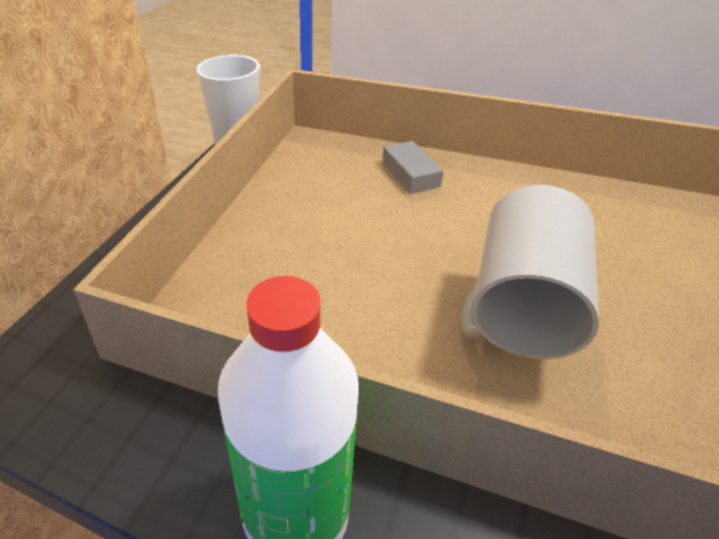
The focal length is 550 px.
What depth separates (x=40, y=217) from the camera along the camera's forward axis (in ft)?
2.298

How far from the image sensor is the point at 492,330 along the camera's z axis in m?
0.406

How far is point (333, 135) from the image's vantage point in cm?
67.2

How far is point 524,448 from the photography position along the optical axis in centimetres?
32.3

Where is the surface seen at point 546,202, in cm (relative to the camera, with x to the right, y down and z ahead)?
(13.3, -4.9, 41.0)

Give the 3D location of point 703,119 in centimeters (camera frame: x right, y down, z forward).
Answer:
(51.1, -22.8, 86.9)

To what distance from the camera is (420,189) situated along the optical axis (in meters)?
0.586

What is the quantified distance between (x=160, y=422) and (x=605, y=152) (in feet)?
1.686

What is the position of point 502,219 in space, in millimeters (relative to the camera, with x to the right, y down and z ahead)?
(104, -38, 415)

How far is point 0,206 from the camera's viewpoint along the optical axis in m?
0.635

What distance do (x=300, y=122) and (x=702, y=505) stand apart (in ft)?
1.777

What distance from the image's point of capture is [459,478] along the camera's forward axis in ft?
1.192

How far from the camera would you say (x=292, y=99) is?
0.659m

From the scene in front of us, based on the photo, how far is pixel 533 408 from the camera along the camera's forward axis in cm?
40.4

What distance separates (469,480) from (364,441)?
0.222 feet

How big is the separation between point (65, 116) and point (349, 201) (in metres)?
0.427
